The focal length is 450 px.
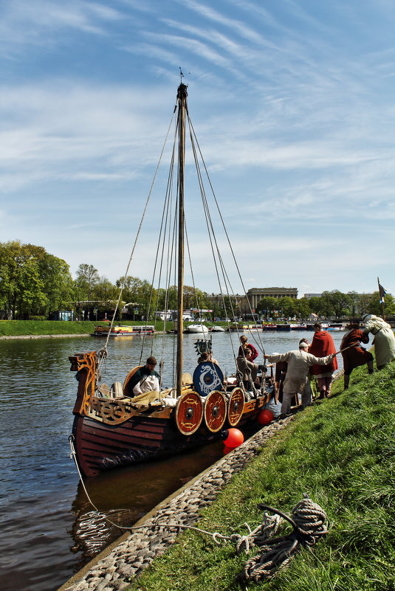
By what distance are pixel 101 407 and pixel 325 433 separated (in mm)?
5157

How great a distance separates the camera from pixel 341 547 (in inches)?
166

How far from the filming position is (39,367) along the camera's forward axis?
32938mm

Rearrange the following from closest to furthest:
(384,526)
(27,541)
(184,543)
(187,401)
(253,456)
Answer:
(384,526), (184,543), (27,541), (253,456), (187,401)

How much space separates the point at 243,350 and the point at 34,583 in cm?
1029

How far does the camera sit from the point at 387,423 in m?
6.51

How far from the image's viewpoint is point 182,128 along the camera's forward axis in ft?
46.8

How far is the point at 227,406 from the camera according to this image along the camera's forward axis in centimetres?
1344

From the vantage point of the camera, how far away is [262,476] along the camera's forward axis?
750cm

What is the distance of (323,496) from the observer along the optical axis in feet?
17.6

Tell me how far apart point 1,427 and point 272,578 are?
46.6 feet

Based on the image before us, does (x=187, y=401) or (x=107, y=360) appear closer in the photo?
(x=187, y=401)

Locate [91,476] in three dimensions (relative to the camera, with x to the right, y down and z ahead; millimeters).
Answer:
(-2503, 4289, 10750)

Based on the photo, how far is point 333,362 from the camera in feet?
45.7

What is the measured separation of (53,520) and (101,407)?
2520mm

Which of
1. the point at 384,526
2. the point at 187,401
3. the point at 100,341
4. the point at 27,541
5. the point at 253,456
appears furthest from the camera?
the point at 100,341

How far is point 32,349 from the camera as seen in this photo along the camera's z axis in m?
48.8

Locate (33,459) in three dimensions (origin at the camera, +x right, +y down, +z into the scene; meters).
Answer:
(-4.60, 4.60, 12.73)

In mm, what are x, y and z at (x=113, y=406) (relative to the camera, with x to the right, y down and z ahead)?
(-1988, 2616, 10711)

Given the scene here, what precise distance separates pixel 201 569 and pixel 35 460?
901cm

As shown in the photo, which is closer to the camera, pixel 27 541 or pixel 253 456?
pixel 27 541

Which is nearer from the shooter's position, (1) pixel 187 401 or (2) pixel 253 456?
(2) pixel 253 456

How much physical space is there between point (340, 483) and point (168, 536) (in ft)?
8.19
